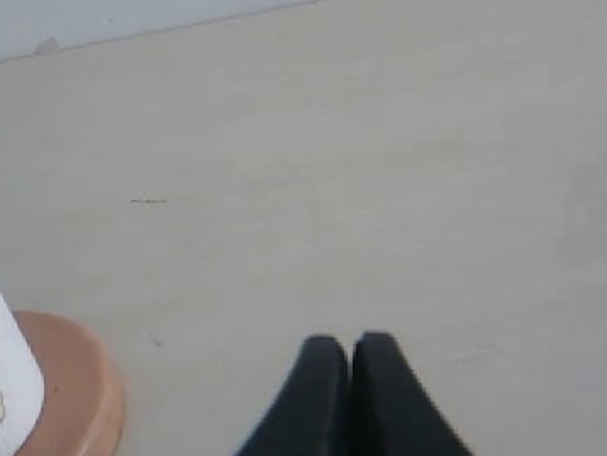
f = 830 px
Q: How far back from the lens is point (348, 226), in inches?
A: roughly 16.7 in
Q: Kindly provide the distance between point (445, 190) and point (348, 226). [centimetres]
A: roughly 5.5 cm
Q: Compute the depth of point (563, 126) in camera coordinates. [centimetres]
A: roughly 45.3 cm
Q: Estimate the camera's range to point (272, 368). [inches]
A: roughly 14.2 in
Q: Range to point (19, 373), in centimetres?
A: roughly 32.7 cm
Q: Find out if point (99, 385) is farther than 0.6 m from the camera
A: no
